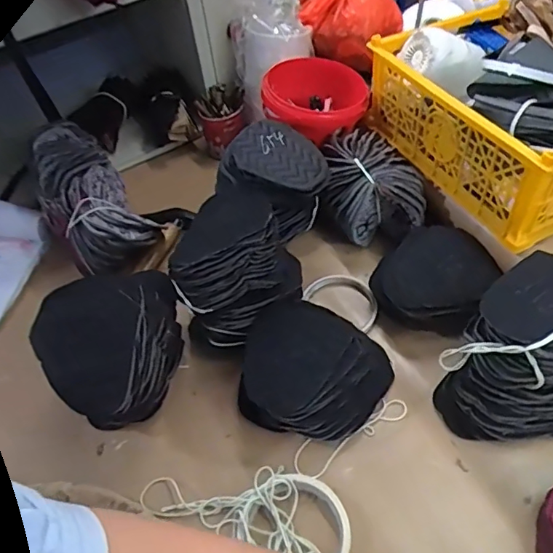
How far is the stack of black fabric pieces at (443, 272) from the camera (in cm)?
52.7
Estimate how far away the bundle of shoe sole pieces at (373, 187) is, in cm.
59.4
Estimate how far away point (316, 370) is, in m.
0.439
